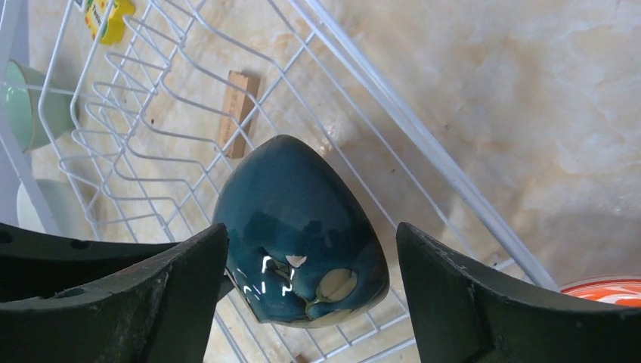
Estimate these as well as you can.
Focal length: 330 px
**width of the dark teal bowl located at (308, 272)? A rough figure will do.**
My estimate is 0.08 m.

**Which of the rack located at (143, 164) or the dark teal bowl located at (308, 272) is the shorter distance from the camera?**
The nearer one is the dark teal bowl.

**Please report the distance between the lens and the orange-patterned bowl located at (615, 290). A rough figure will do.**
The camera is 0.14 m from the orange-patterned bowl located at (615, 290).

